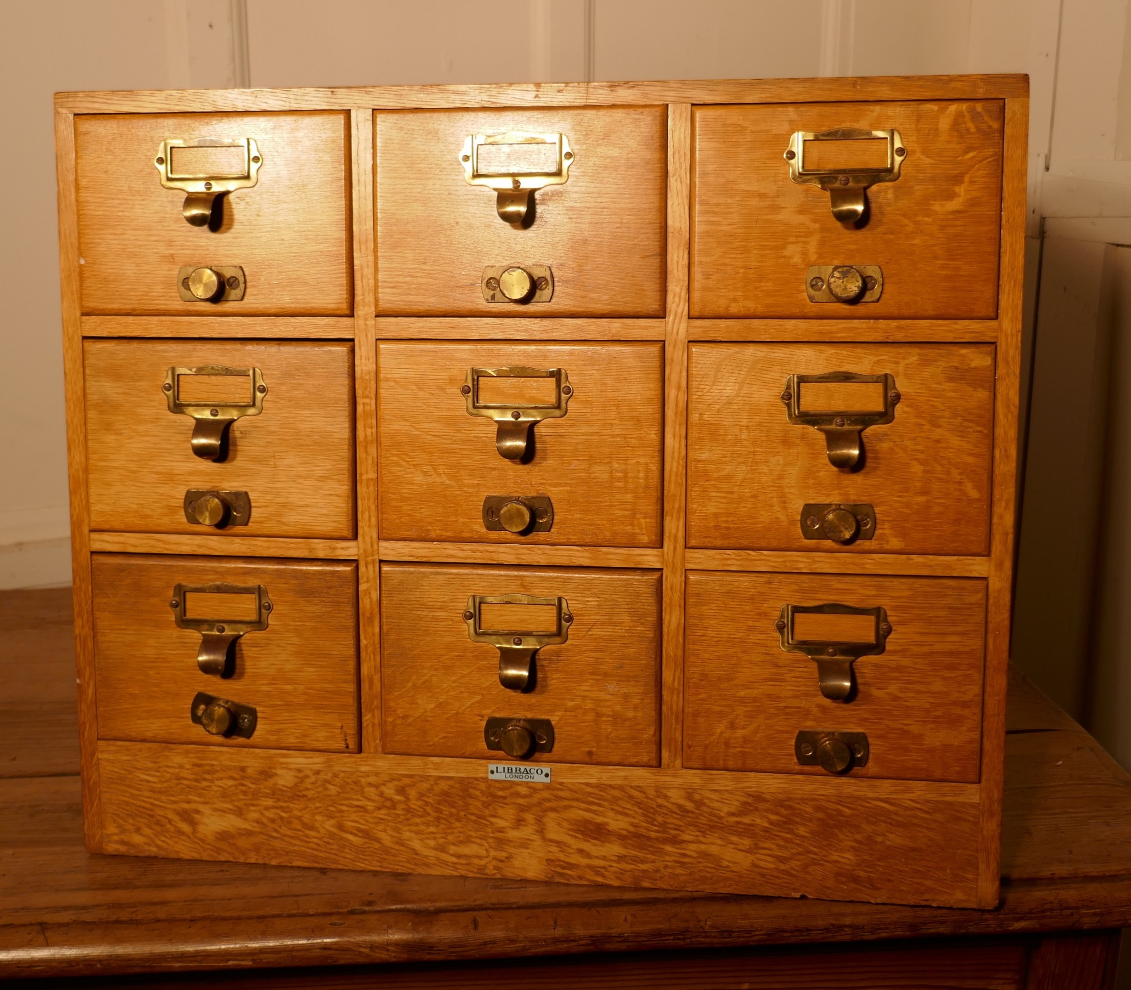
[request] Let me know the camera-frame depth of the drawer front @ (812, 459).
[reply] 88.3 cm or so.
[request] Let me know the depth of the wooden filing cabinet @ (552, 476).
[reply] 90.0 cm or so.
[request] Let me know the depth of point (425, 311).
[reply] 89.8 cm or so.
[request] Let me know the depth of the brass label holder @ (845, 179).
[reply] 85.3 cm or so.
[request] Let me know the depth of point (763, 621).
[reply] 89.9 cm or so.
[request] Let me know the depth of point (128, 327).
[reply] 91.7 cm or so.
